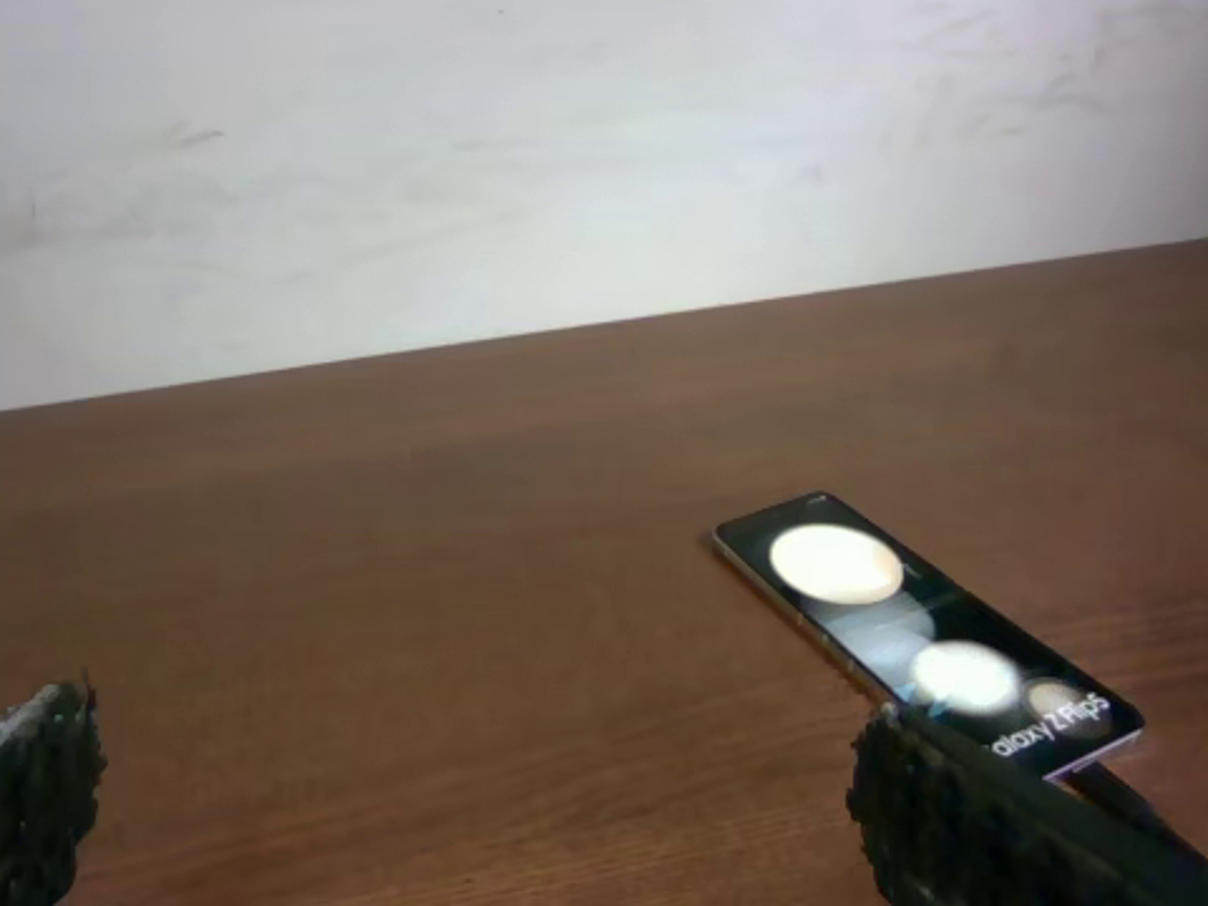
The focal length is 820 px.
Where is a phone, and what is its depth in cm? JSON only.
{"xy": [912, 632], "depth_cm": 32.8}
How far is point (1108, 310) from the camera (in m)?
0.60
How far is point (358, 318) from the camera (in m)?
0.61
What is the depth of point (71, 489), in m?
0.49
